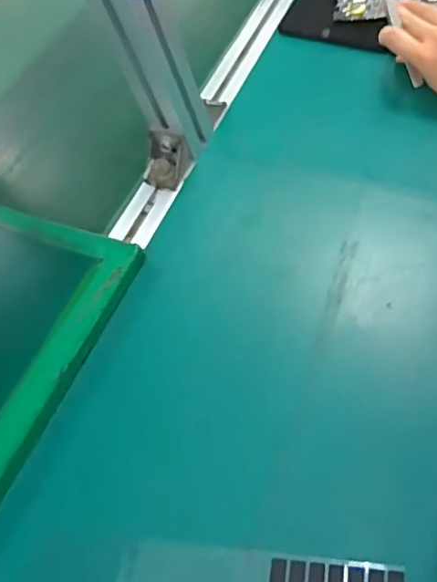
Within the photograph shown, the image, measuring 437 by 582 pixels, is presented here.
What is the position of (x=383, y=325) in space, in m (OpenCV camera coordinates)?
(0.132, 0.024, 0.414)

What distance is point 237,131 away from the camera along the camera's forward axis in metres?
0.544

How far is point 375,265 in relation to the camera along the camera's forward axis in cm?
43.8

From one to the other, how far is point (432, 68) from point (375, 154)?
0.097 metres

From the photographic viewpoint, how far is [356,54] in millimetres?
539

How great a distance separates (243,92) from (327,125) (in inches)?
4.04

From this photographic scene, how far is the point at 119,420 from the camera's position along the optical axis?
1.415ft

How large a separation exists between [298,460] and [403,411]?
0.081 meters

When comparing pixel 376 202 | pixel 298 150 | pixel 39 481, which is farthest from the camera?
pixel 298 150

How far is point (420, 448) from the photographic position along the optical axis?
37.4cm

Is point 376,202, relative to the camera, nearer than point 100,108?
Yes

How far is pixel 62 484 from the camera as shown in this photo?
419 millimetres

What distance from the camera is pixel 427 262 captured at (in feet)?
1.382

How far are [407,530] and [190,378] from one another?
0.185 m

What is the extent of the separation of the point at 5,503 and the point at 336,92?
1.475 ft

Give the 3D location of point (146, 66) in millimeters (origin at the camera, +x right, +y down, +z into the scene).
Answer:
(-58, -189, 436)

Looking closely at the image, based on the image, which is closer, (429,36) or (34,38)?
(429,36)

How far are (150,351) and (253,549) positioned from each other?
6.24 inches

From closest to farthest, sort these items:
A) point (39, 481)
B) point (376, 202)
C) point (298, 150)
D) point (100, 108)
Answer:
point (39, 481)
point (376, 202)
point (298, 150)
point (100, 108)

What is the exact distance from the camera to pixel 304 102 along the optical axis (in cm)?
54.0

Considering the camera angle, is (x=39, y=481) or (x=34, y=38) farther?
(x=34, y=38)

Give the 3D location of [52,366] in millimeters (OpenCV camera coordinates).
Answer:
(-120, 51, 451)

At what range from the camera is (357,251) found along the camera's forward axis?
0.450m
